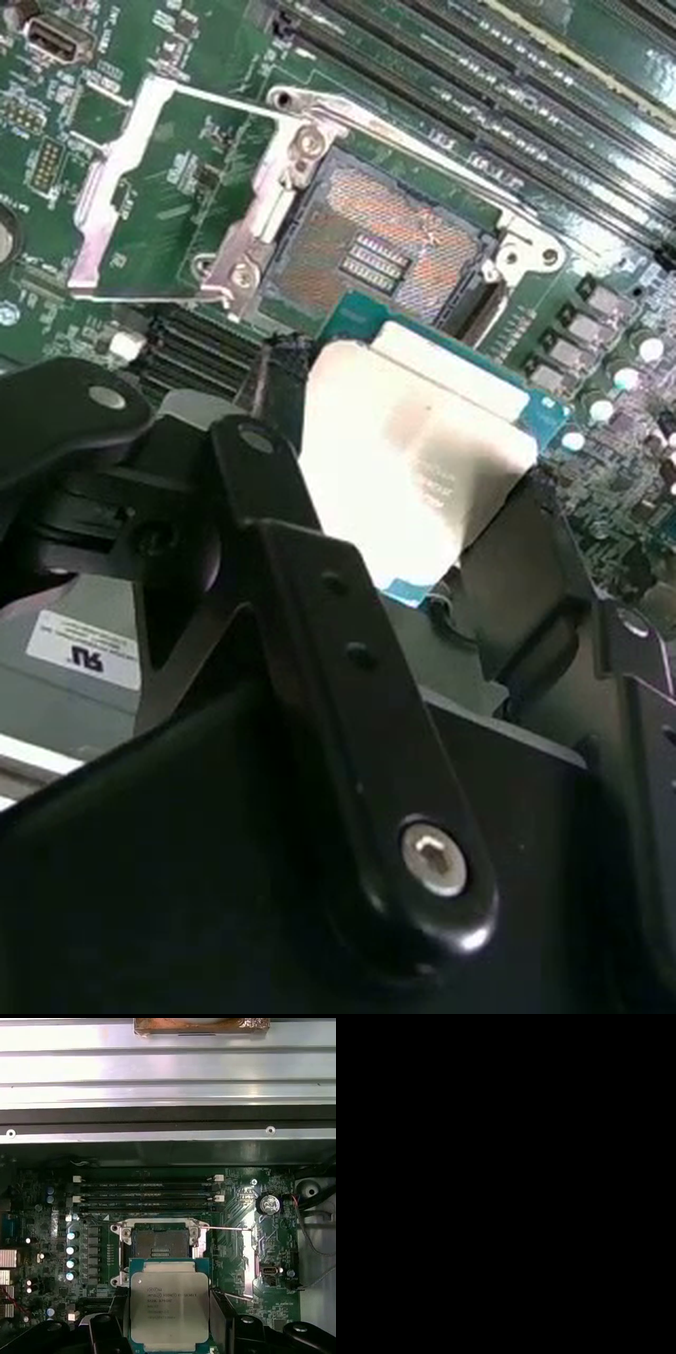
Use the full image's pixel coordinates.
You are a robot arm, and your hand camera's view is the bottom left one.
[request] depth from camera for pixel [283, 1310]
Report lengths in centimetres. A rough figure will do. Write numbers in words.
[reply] Twenty-nine centimetres.
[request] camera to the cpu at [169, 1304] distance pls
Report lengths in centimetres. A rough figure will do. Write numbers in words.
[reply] Fifteen centimetres.
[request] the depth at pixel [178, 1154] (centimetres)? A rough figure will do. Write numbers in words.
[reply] Twenty-four centimetres.
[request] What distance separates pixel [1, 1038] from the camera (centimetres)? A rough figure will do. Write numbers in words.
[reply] Thirty-two centimetres.
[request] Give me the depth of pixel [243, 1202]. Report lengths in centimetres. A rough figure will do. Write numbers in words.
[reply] Twenty-nine centimetres.
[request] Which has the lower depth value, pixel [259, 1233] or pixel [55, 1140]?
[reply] Pixel [55, 1140].
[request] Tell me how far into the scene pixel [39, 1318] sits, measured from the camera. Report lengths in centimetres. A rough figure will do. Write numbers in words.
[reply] Twenty-seven centimetres.
